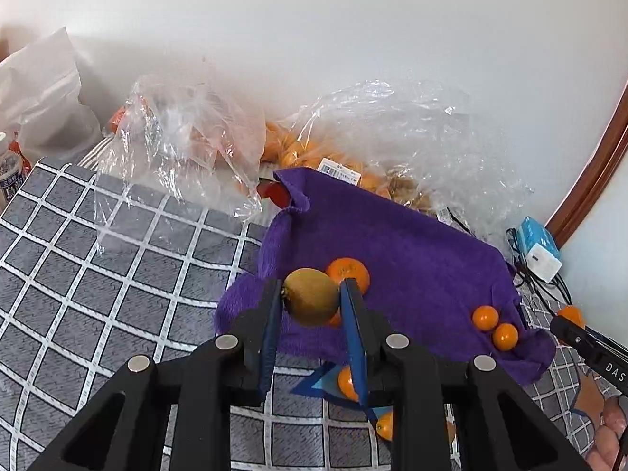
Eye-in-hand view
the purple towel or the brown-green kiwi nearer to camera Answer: the brown-green kiwi
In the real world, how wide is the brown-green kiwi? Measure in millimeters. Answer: 24 mm
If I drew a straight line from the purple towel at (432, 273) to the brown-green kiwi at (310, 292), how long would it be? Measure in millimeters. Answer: 276 mm
